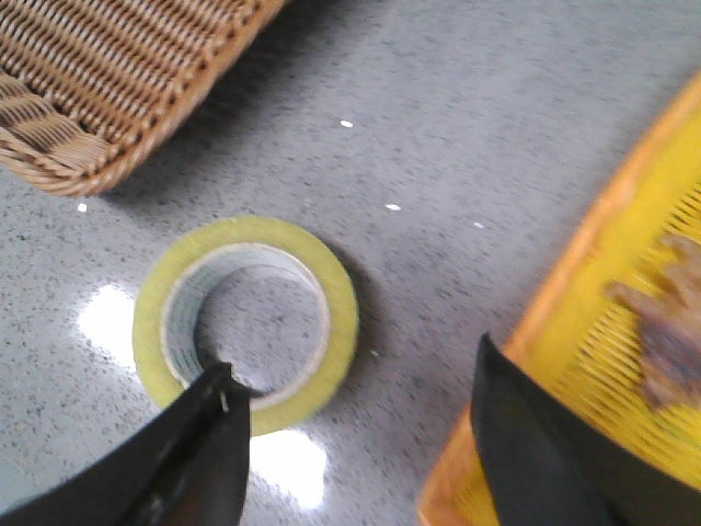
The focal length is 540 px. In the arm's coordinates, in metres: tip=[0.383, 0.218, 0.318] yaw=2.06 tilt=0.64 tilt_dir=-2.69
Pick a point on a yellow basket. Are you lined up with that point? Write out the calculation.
Yellow basket: pixel (575, 342)
Spot straight below the gripper: (350, 402)
Gap right in the picture ~ 0.121 m
Gap up in the picture ~ 0.029 m
Picture right, in the arm's axes = (cos(yaw), sin(yaw)) = (cos(2.06), sin(2.06)) = (-0.470, 0.883)
Picture up, in the arm's axes = (-sin(yaw), cos(yaw)) = (-0.883, -0.470)
Move = gap right * picture right + gap up * picture up = 0.121 * (-0.470, 0.883) + 0.029 * (-0.883, -0.470) = (-0.082, 0.093) m
Target = tip + move = (0.383, 0.218) + (-0.082, 0.093) = (0.301, 0.311) m
Distance to move = sqrt((-0.082)**2 + 0.093**2) = 0.124 m
Lined up (within 0.02 m)? 0.124 >= 0.02, so no
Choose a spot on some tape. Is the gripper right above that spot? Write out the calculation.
Tape: pixel (230, 246)
Spot straight below the gripper: (350, 402)
Gap right in the picture ~ -0.060 m
Gap up in the picture ~ 0.077 m
Picture right, in the arm's axes = (cos(yaw), sin(yaw)) = (cos(2.06), sin(2.06)) = (-0.470, 0.883)
Picture up, in the arm's axes = (-sin(yaw), cos(yaw)) = (-0.883, -0.470)
Move = gap right * picture right + gap up * picture up = -0.060 * (-0.470, 0.883) + 0.077 * (-0.883, -0.470) = (-0.040, -0.089) m
Target = tip + move = (0.383, 0.218) + (-0.040, -0.089) = (0.343, 0.129) m
Distance to move = sqrt((-0.040)**2 + (-0.089)**2) = 0.098 m
Lined up (within 0.02 m)? 0.098 >= 0.02, so no
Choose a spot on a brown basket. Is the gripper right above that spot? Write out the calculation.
Brown basket: pixel (103, 77)
Spot straight below the gripper: (350, 402)
Gap right in the picture ~ -0.144 m
Gap up in the picture ~ 0.190 m
Picture right, in the arm's axes = (cos(yaw), sin(yaw)) = (cos(2.06), sin(2.06)) = (-0.470, 0.883)
Picture up, in the arm's axes = (-sin(yaw), cos(yaw)) = (-0.883, -0.470)
Move = gap right * picture right + gap up * picture up = -0.144 * (-0.470, 0.883) + 0.190 * (-0.883, -0.470) = (-0.100, -0.216) m
Target = tip + move = (0.383, 0.218) + (-0.100, -0.216) = (0.283, 0.002) m
Distance to move = sqrt((-0.100)**2 + (-0.216)**2) = 0.238 m
Lined up (within 0.02 m)? 0.238 >= 0.02, so no
